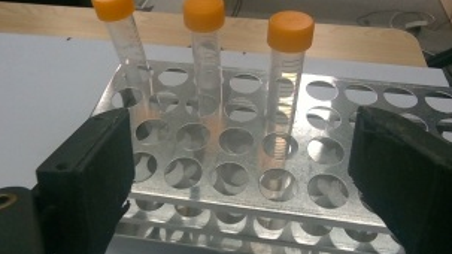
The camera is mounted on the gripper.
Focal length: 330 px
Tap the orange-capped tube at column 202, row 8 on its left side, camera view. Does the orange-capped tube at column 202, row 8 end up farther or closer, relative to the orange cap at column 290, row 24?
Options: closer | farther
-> closer
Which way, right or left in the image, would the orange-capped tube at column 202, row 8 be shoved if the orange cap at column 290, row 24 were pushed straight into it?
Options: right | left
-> left
